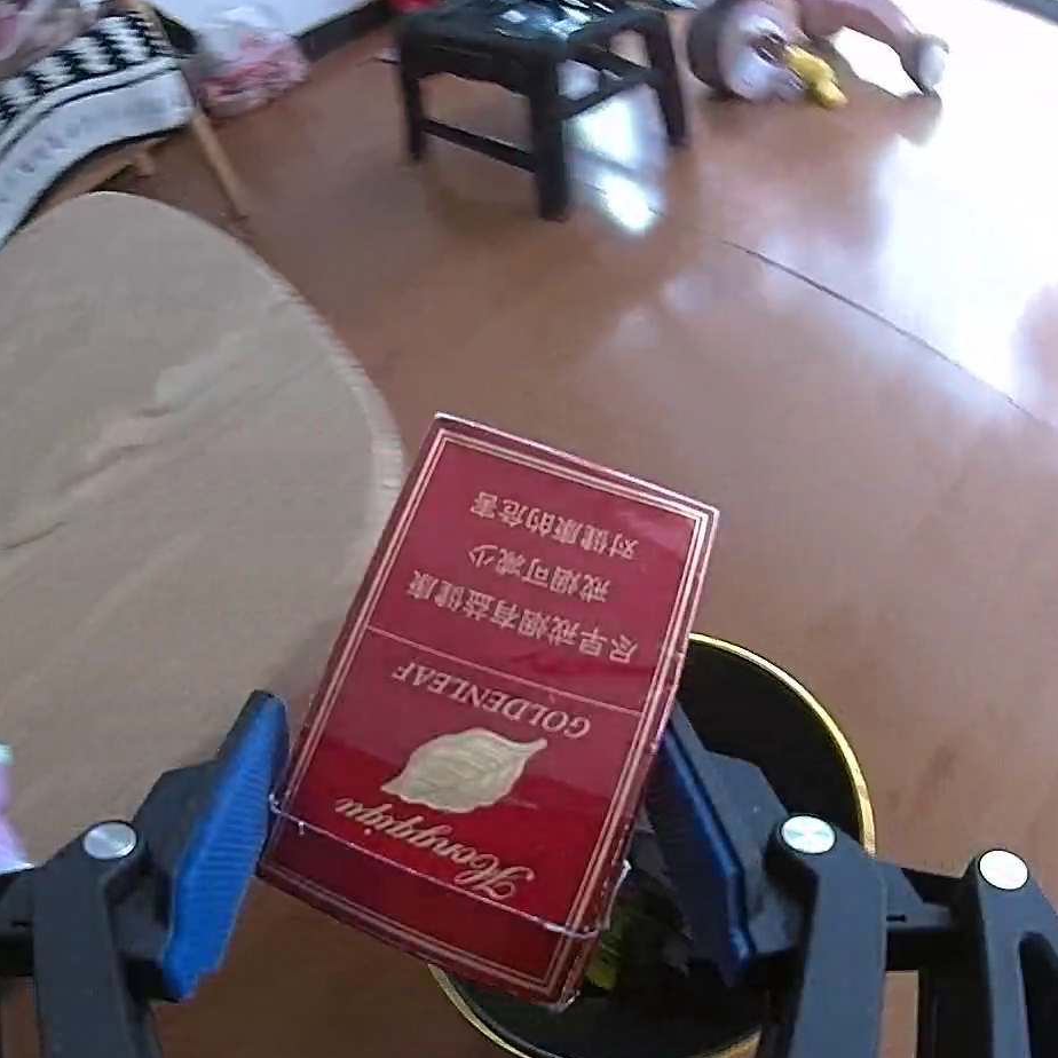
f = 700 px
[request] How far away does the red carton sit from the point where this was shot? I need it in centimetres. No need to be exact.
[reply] 10 cm.
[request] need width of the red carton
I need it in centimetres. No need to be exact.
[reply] 5 cm.
